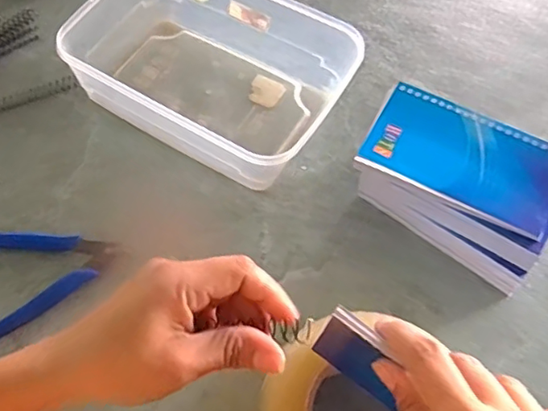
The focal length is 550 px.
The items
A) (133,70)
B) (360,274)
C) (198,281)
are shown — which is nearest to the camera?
(198,281)

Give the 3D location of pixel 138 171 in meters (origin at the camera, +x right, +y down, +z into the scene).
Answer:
(-0.119, -0.030, 0.467)

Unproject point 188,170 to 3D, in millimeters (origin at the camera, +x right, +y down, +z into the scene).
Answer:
(-75, -31, 469)

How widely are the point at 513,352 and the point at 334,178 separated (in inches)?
7.07

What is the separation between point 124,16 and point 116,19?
1.1cm

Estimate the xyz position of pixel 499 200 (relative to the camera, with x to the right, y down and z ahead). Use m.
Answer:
(0.154, -0.005, 0.417)

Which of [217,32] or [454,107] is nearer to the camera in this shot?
[454,107]

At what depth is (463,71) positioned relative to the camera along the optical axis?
0.56 m

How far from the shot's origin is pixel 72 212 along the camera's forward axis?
0.45 m

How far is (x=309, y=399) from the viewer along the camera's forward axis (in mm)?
348

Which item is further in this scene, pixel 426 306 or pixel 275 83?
pixel 275 83

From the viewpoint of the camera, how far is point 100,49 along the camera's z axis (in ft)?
1.63

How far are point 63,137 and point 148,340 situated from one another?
284mm

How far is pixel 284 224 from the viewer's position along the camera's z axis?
455 millimetres

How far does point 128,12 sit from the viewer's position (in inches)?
20.22

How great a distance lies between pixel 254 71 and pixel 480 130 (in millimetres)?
204

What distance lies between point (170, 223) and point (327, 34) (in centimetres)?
21.6

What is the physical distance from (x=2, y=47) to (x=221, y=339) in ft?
1.36

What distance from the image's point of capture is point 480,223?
1.380ft

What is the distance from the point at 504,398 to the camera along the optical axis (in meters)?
0.26

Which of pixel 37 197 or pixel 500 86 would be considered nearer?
pixel 37 197

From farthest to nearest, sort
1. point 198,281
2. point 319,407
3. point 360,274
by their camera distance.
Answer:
point 360,274 > point 319,407 > point 198,281

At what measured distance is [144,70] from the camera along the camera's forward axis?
1.678 feet
